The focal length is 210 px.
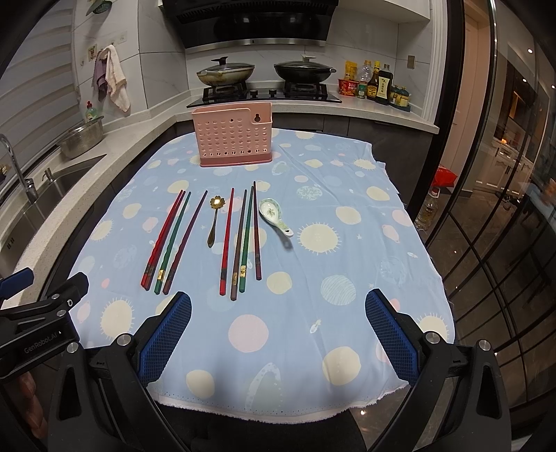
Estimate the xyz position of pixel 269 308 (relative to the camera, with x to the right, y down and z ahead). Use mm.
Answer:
(-12, 91, 253)

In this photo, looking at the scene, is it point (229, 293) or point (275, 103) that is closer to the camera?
point (229, 293)

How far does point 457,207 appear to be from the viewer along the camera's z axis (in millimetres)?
1642

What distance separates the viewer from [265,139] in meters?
0.481

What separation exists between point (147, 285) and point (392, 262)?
14.66 inches

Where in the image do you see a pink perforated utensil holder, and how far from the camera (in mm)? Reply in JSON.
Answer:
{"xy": [235, 137], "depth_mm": 460}

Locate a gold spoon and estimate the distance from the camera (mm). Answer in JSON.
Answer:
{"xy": [214, 221], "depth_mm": 363}

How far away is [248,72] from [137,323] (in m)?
1.174

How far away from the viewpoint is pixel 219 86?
92.5 cm

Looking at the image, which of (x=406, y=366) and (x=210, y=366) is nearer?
(x=406, y=366)

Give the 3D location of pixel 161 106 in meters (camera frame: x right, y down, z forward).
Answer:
(-0.603, -0.651, 0.836)

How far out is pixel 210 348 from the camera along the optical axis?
0.697 feet

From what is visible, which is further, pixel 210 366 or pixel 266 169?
pixel 266 169

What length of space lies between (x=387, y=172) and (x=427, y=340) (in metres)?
1.173

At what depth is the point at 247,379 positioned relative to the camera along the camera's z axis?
19.0 cm

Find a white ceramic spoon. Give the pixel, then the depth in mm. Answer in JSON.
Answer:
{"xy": [276, 216], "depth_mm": 366}

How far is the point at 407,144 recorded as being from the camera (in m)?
0.905

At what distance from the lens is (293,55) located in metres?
1.030

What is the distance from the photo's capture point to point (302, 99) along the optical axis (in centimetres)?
86.3

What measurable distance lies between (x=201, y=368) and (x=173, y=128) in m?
0.961

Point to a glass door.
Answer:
[493,209]
